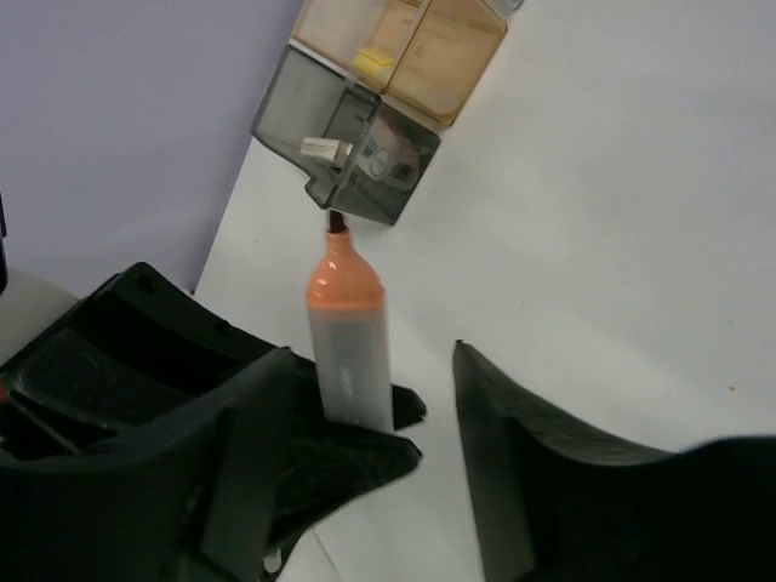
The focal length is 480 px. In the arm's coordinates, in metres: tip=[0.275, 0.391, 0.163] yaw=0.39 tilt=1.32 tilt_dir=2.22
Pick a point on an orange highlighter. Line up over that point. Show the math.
Orange highlighter: at (346, 294)
Where the gripper would land: (373, 356)
Offset right in the image: about 0.010 m, ignoring height (the point only appears left of the landing spot because of the viewpoint)
Offset up in the image: about 0.013 m
Image right, in the arm's axes = (cos(yaw), sin(yaw)) = (cos(0.39), sin(0.39)) = (0.925, 0.380)
Image up, in the arm's axes = (-sin(yaw), cos(yaw)) = (-0.380, 0.925)
Move = offset right * image right + offset up * image up = 0.010 * (0.925, 0.380) + 0.013 * (-0.380, 0.925) = (0.004, 0.016) m
Target = tip + move = (0.275, 0.391) + (0.004, 0.016) = (0.279, 0.407) m
Distance to move = sqrt(0.004^2 + 0.016^2) = 0.016 m
Lined up already (within 0.02 m)? 0.016 < 0.02, so yes
